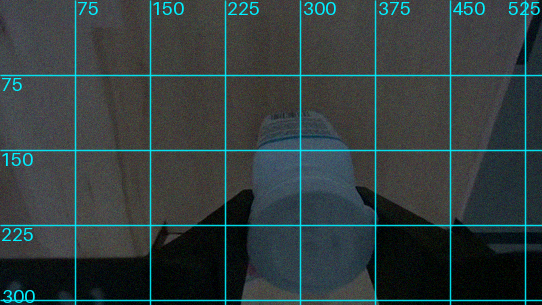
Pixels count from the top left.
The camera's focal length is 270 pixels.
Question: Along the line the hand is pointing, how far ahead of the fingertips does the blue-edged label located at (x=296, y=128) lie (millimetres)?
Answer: 10 mm

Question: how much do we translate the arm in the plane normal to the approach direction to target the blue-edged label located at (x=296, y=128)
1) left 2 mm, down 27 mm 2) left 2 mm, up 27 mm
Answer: 2)

